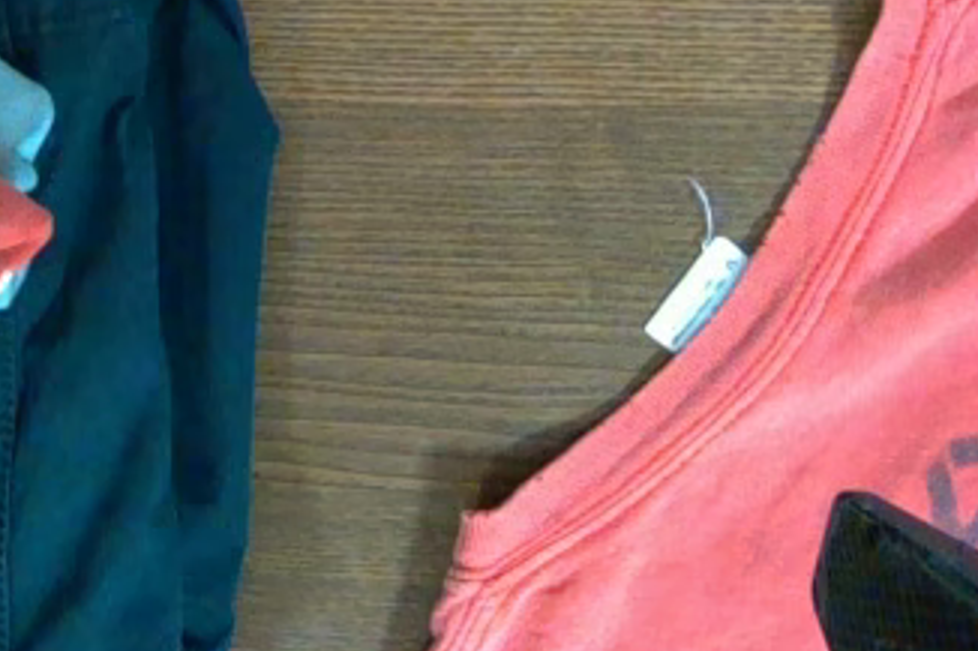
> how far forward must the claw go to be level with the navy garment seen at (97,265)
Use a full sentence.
The along-axis distance from the fingertips to the navy garment seen at (97,265) works out to 0.138 m.
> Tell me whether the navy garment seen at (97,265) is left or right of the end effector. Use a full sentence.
With respect to the fingers, the navy garment seen at (97,265) is located on the left.
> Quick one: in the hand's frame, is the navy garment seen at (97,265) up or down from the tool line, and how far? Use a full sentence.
The gripper's vertical error to the navy garment seen at (97,265), expressed in its own frame, is 0.046 m down.
